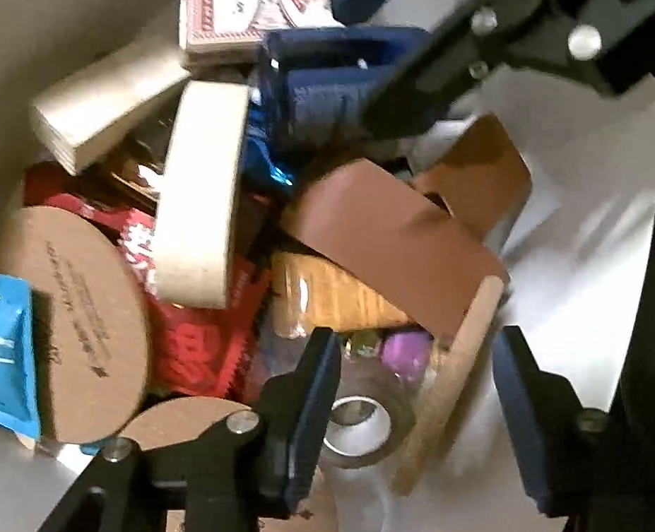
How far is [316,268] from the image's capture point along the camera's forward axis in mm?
195

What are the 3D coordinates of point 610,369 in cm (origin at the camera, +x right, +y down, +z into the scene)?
(9.7, 3.9, 12.6)

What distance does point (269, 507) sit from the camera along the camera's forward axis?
0.074m

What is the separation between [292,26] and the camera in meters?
0.181

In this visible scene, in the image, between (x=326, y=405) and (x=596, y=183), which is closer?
(x=326, y=405)

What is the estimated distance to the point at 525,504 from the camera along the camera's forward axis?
127 mm

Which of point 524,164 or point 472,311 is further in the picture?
point 524,164

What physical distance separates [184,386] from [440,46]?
16.3 cm

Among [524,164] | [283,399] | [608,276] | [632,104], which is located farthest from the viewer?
[524,164]

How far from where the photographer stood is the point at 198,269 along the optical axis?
0.466 ft

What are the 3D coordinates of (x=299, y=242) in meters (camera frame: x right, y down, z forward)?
(-0.013, -0.011, 0.201)

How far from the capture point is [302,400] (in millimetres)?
96

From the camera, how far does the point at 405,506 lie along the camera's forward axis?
0.185 m

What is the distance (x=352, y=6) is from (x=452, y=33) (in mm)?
69

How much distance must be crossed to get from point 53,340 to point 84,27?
0.142 meters

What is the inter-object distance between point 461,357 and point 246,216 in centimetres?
11.1

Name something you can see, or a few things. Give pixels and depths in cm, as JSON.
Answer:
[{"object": "cork coaster", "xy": [452, 374], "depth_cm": 17.4}]

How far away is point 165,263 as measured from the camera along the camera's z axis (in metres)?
0.141
